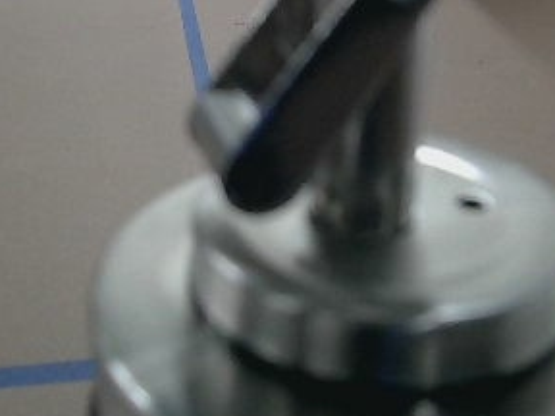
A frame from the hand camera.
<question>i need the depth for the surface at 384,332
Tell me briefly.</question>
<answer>The distance between the lens and the surface at 384,332 is 15 cm.</answer>
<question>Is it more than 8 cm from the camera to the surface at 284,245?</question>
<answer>yes</answer>
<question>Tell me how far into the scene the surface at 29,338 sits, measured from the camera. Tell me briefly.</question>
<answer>From where the picture was taken, the surface at 29,338 is about 33 cm away.</answer>
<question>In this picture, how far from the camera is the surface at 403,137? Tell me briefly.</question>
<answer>The surface at 403,137 appears at a camera distance of 15 cm.</answer>
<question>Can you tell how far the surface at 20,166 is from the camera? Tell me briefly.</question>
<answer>The surface at 20,166 lies at roughly 43 cm from the camera.</answer>
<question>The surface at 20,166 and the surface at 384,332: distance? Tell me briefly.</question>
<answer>The estimated distance from the surface at 384,332 to the surface at 20,166 is 32 cm.</answer>
